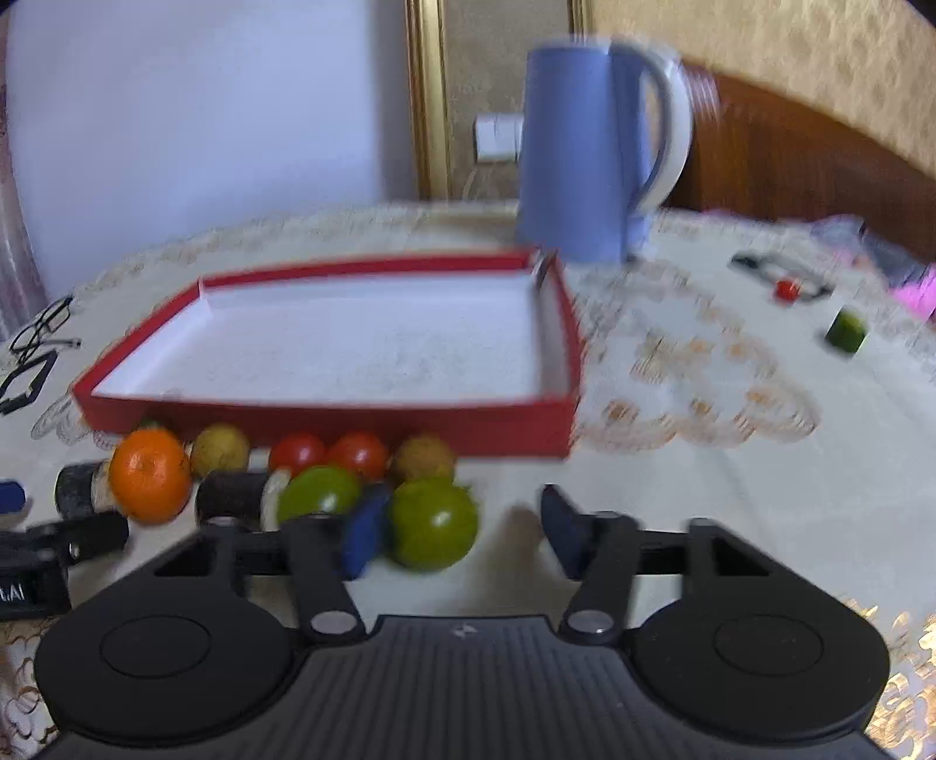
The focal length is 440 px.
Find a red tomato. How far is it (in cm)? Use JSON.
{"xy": [358, 452], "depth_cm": 17.6}
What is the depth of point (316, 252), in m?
0.488
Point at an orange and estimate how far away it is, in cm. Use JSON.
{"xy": [151, 479], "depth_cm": 15.6}
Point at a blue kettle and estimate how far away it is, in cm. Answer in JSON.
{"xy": [589, 183], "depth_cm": 36.7}
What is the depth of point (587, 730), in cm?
3.6
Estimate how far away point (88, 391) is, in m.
0.220
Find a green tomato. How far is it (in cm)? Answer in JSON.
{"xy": [433, 515], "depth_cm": 14.0}
